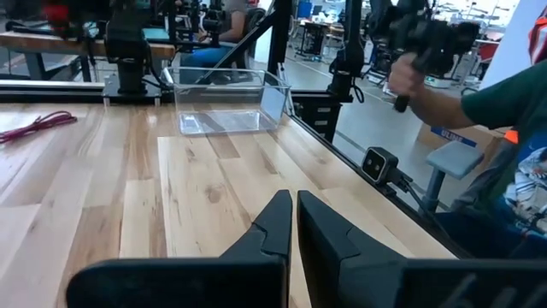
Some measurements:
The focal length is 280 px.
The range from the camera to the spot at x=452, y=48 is 42 centimetres.
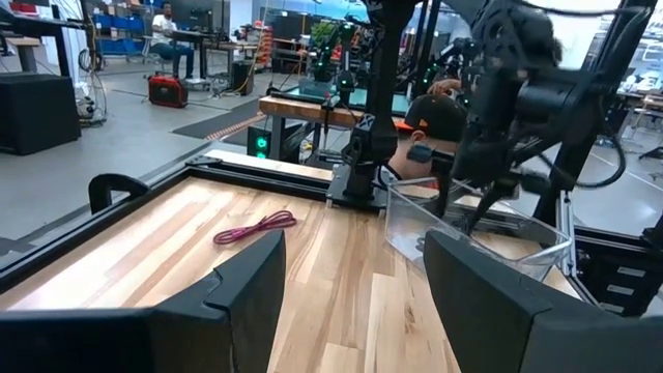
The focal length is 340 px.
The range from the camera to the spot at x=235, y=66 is 517 centimetres.
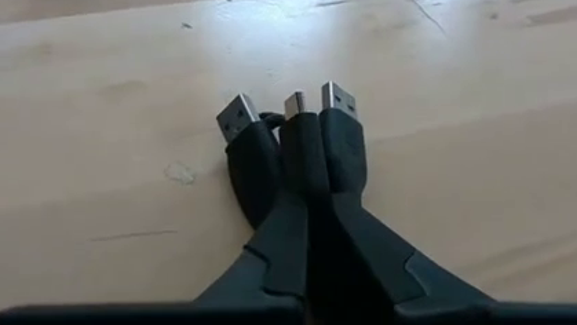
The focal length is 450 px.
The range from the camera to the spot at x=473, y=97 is 16 centimetres.
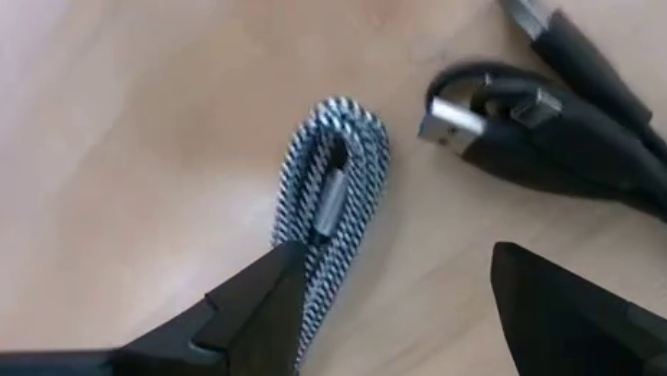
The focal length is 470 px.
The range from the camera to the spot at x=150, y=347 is 6 centimetres.
